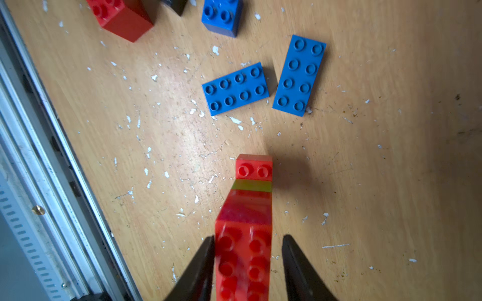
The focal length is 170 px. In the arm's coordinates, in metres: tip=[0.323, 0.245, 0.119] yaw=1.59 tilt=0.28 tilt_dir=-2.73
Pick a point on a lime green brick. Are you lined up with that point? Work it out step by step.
Lime green brick: pixel (253, 185)
Spot straight below the gripper: (245, 245)
Error right in the picture ≈ 0.001 m
Error up in the picture ≈ 0.017 m
Picture right, in the arm's axes = (cos(yaw), sin(yaw)) = (cos(1.59), sin(1.59)) = (-0.019, 1.000)
Picture up, in the arm's axes = (-sin(yaw), cos(yaw)) = (-1.000, -0.019)
Move = error right × picture right + error up × picture up = 0.001 × (-0.019, 1.000) + 0.017 × (-1.000, -0.019) = (-0.017, 0.001) m
Target = tip + move = (0.323, 0.245) + (-0.017, 0.001) = (0.306, 0.246) m
Length of the move = √((-0.017)² + 0.001²) = 0.017 m
Lined up (within 0.02 m)? 0.017 < 0.02, so yes
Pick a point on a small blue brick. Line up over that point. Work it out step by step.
Small blue brick: pixel (305, 50)
Spot straight below the gripper: (245, 245)
Error right in the picture ≈ 0.044 m
Error up in the picture ≈ 0.119 m
Picture right, in the arm's axes = (cos(yaw), sin(yaw)) = (cos(1.59), sin(1.59)) = (-0.019, 1.000)
Picture up, in the arm's axes = (-sin(yaw), cos(yaw)) = (-1.000, -0.019)
Move = error right × picture right + error up × picture up = 0.044 × (-0.019, 1.000) + 0.119 × (-1.000, -0.019) = (-0.120, 0.042) m
Target = tip + move = (0.323, 0.245) + (-0.120, 0.042) = (0.203, 0.287) m
Length of the move = √((-0.120)² + 0.042²) = 0.127 m
Lined up to begin with (within 0.02 m)? 0.127 ≥ 0.02, so no
